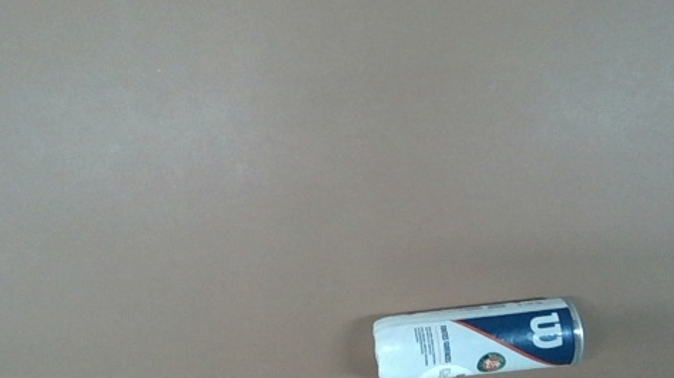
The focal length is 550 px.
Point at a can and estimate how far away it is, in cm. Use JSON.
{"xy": [529, 333], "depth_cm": 57.5}
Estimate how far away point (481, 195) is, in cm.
62.3
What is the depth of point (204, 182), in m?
0.625
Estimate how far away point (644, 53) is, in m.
0.598
